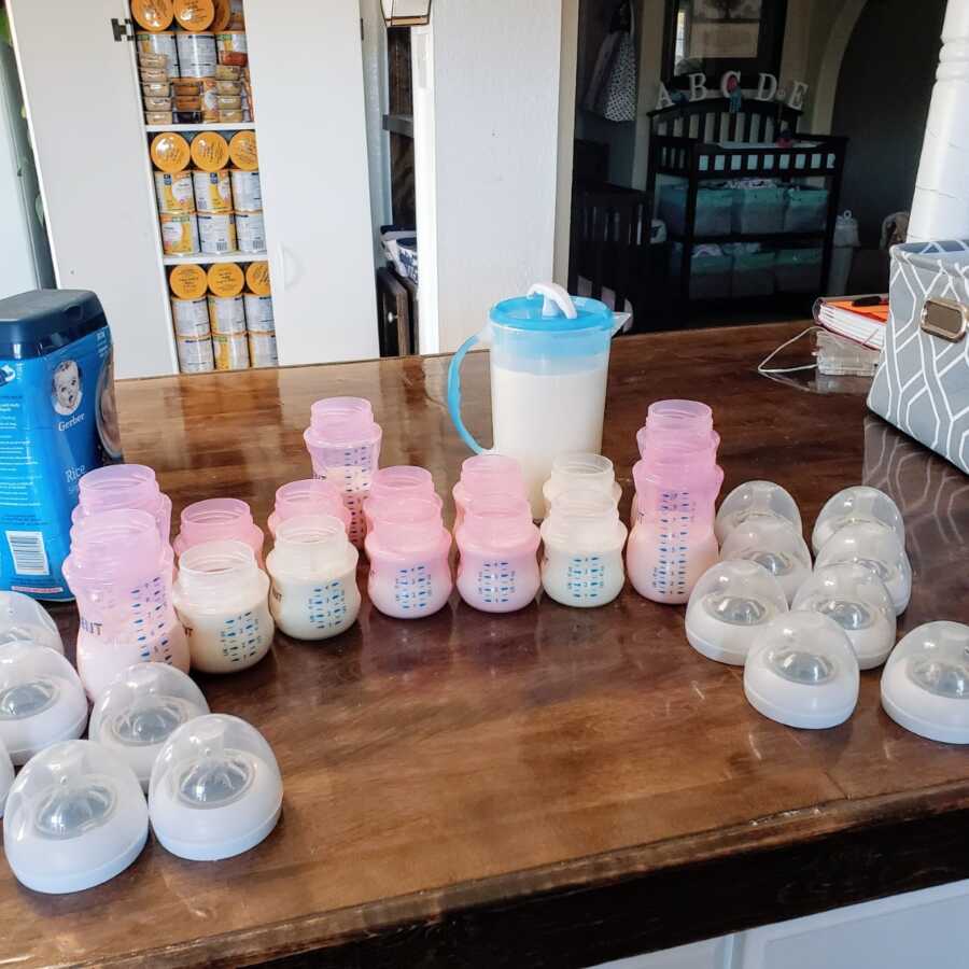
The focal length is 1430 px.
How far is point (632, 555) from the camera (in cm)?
111.2
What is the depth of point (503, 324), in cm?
116.7
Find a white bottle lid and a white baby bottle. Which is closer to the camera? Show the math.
White bottle lid: pixel (214, 789), depth ≈ 87.5 cm
White baby bottle: pixel (224, 606), depth ≈ 101.1 cm
Depths: 87.5 < 101.1
Closer: white bottle lid
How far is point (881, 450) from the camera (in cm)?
142.2
